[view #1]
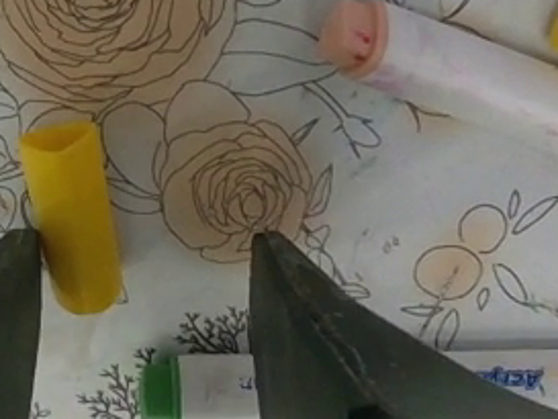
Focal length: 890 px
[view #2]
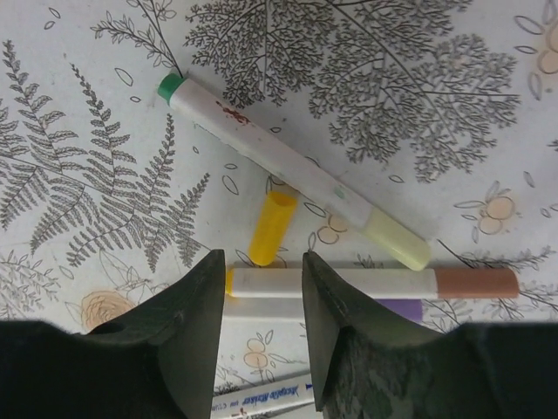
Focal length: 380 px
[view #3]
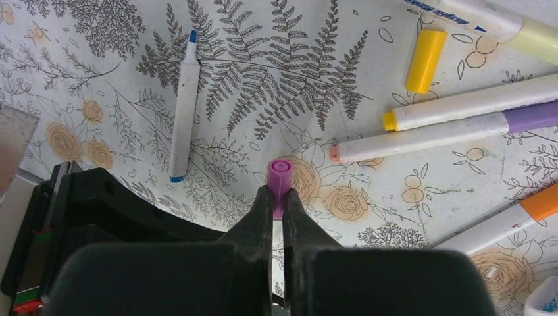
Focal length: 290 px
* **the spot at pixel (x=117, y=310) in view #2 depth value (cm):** 19.8
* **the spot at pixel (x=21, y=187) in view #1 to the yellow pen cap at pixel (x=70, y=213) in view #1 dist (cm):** 1.1
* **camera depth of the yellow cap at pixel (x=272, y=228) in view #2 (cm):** 15.6
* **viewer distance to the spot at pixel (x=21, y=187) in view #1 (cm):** 14.4
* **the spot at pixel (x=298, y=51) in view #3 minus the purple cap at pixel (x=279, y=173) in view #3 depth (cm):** 3.4
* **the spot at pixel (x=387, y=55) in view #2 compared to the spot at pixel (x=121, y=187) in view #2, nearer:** spot at pixel (x=387, y=55) in view #2
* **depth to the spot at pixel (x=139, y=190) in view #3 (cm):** 25.2
